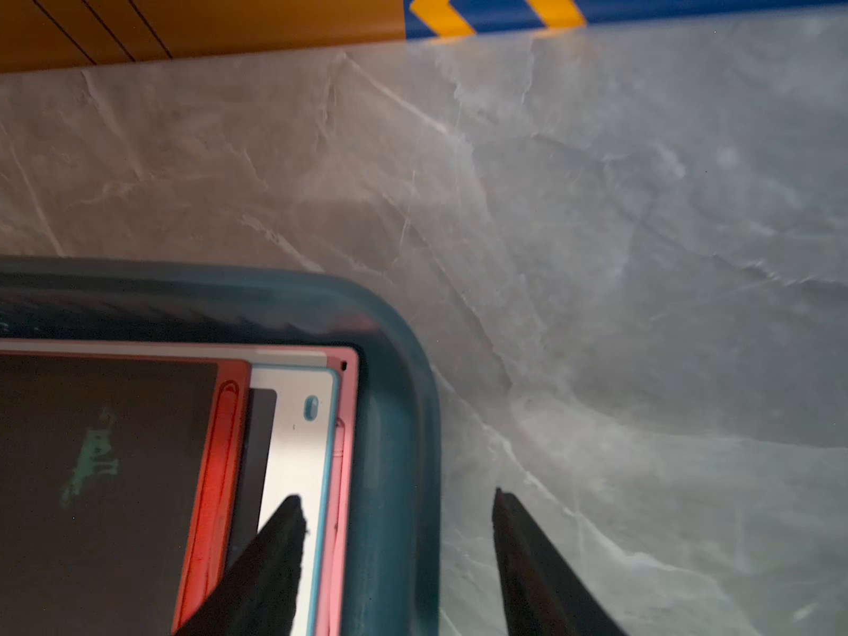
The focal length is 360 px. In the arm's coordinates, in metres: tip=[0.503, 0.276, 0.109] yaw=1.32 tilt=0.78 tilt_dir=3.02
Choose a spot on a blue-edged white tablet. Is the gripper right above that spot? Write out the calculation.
Blue-edged white tablet: at (296, 440)
Where the gripper would land: (410, 501)
Offset right in the picture ≈ -0.057 m
Offset up in the picture ≈ 0.016 m
Picture right, in the arm's axes = (cos(yaw), sin(yaw)) = (cos(1.32), sin(1.32)) = (0.248, 0.969)
Picture up, in the arm's axes = (-sin(yaw), cos(yaw)) = (-0.969, 0.248)
Move = offset right * picture right + offset up * picture up = -0.057 * (0.248, 0.969) + 0.016 * (-0.969, 0.248) = (-0.030, -0.051) m
Goal = tip + move = (0.503, 0.276) + (-0.030, -0.051) = (0.473, 0.225) m
Distance to move = sqrt((-0.030)^2 + (-0.051)^2) = 0.059 m
Lined up (within 0.02 m)? 0.059 >= 0.02, so no
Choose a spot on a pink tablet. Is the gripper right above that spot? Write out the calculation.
Pink tablet: at (348, 386)
Where the gripper would land: (410, 501)
Offset right in the picture ≈ -0.035 m
Offset up in the picture ≈ 0.040 m
Picture right, in the arm's axes = (cos(yaw), sin(yaw)) = (cos(1.32), sin(1.32)) = (0.248, 0.969)
Picture up, in the arm's axes = (-sin(yaw), cos(yaw)) = (-0.969, 0.248)
Move = offset right * picture right + offset up * picture up = -0.035 * (0.248, 0.969) + 0.040 * (-0.969, 0.248) = (-0.047, -0.024) m
Goal = tip + move = (0.503, 0.276) + (-0.047, -0.024) = (0.456, 0.252) m
Distance to move = sqrt((-0.047)^2 + (-0.024)^2) = 0.053 m
Lined up (within 0.02 m)? 0.053 >= 0.02, so no
